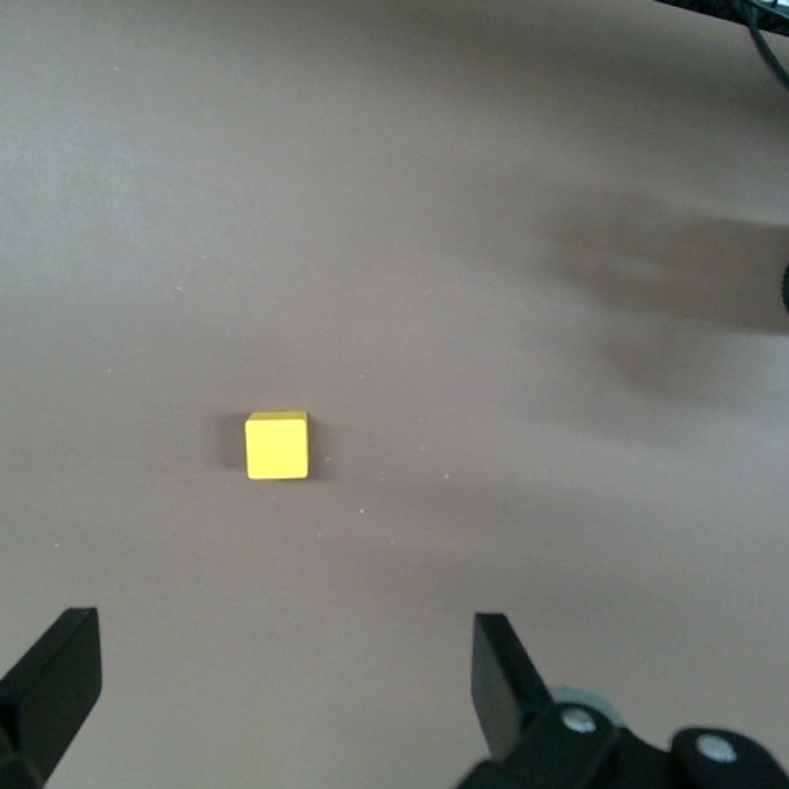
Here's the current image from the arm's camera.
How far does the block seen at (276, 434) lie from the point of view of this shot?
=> 0.522 meters
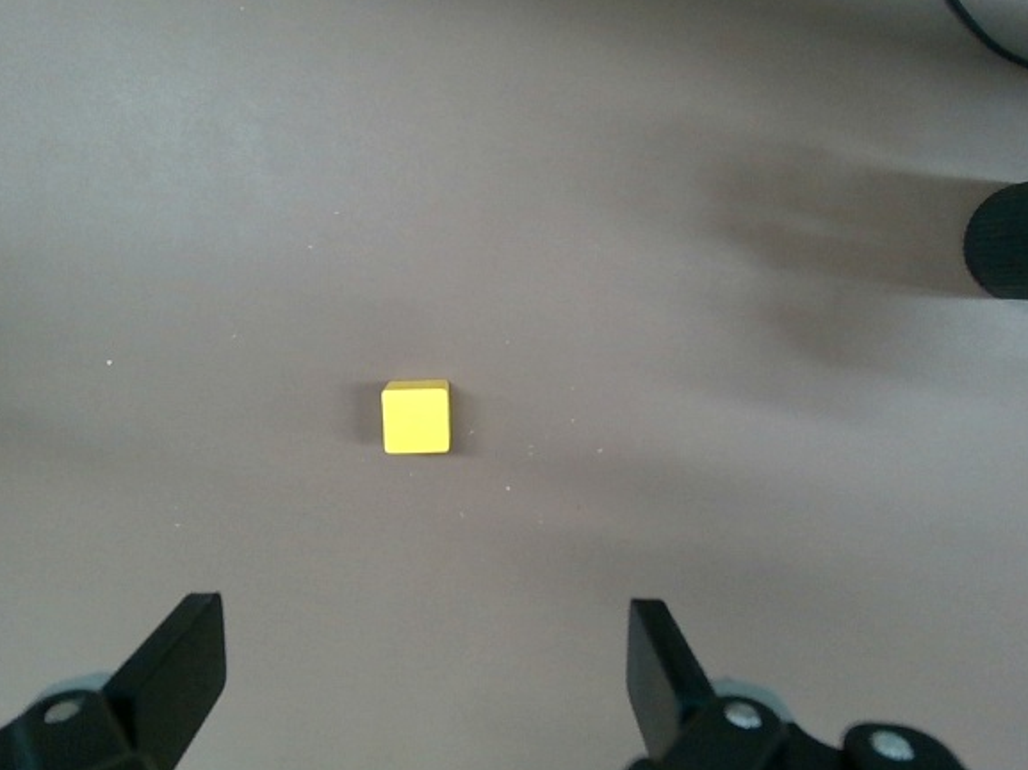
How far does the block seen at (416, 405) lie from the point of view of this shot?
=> 0.522 meters
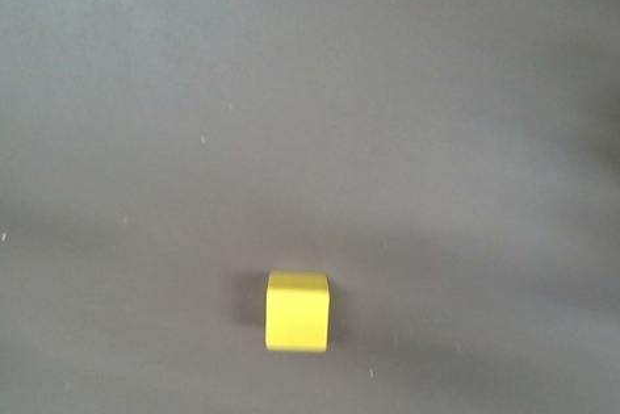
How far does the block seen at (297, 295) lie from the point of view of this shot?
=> 0.400 meters
